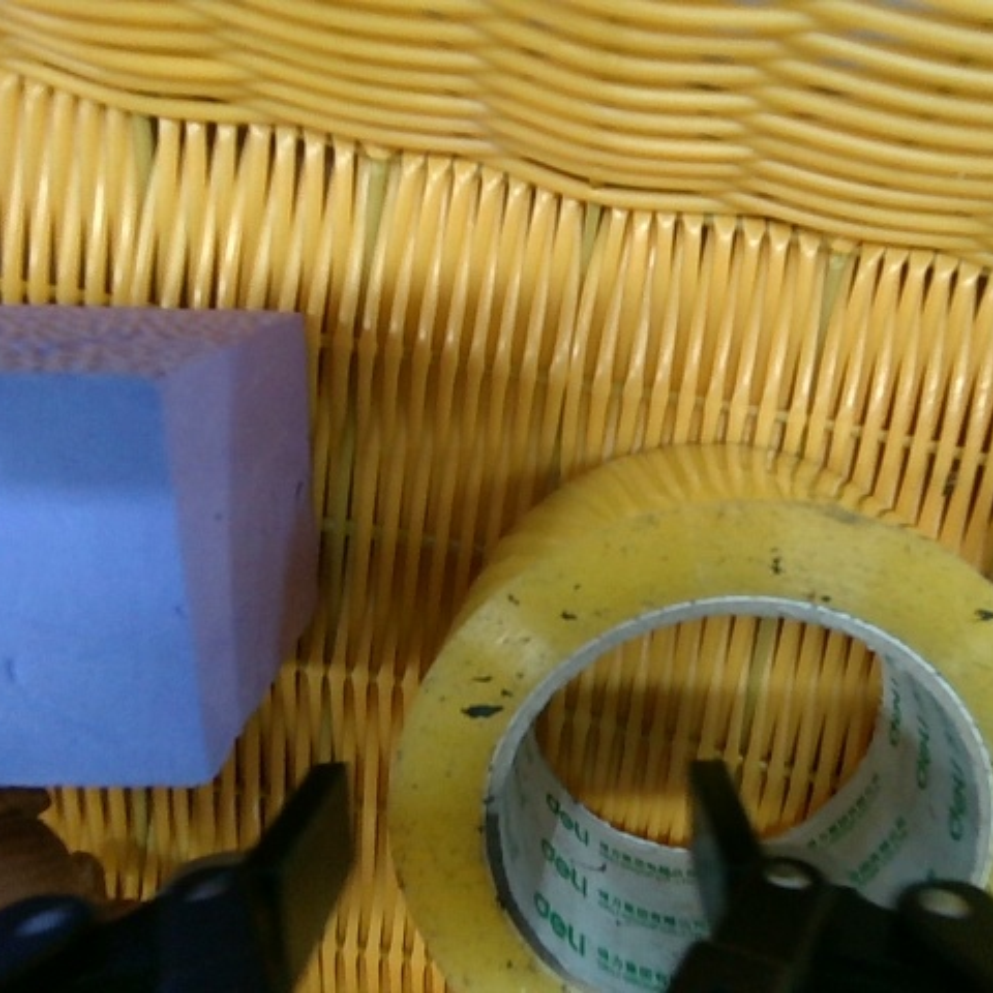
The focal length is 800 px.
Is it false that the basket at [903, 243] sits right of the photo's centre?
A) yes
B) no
B
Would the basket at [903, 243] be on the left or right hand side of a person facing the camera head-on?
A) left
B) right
A
